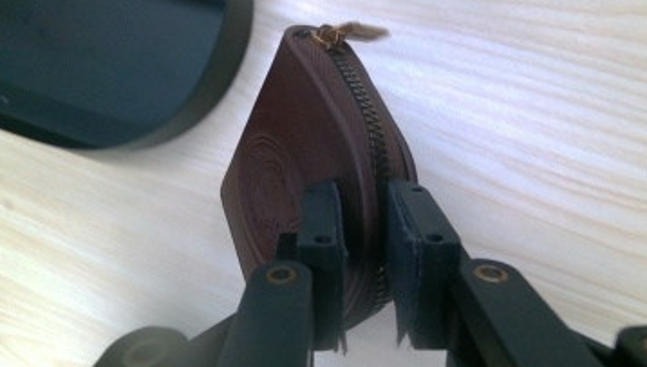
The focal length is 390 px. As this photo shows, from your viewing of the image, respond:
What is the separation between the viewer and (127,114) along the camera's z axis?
213 millimetres

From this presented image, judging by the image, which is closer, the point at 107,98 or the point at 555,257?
the point at 555,257

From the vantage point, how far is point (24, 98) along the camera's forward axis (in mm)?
222

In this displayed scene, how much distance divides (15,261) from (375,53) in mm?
238

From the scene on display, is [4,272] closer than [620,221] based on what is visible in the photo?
No

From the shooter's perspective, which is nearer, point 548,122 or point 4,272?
point 548,122

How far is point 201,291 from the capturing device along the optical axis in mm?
215

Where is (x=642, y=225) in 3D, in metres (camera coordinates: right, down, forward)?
(0.147, 0.019, 0.179)

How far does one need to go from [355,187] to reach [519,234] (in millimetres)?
114

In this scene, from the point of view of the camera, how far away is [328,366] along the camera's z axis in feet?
0.678

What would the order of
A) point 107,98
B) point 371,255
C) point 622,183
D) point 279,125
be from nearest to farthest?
1. point 371,255
2. point 279,125
3. point 622,183
4. point 107,98

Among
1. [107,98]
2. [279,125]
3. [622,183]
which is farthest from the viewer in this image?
[107,98]

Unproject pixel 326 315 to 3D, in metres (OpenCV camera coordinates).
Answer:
(0.001, 0.026, 0.077)

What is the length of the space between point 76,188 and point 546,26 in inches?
10.11

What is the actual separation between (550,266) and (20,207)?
0.951 feet

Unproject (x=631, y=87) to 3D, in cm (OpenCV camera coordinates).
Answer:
(13.9, -4.3, 17.5)

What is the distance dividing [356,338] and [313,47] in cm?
14.6

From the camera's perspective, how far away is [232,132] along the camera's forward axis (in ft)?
0.675

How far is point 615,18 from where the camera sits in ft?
0.572

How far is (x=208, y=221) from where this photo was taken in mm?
211

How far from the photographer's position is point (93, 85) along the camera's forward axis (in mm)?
215

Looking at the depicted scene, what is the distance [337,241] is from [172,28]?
17.6 cm

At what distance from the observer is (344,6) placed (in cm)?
19.2
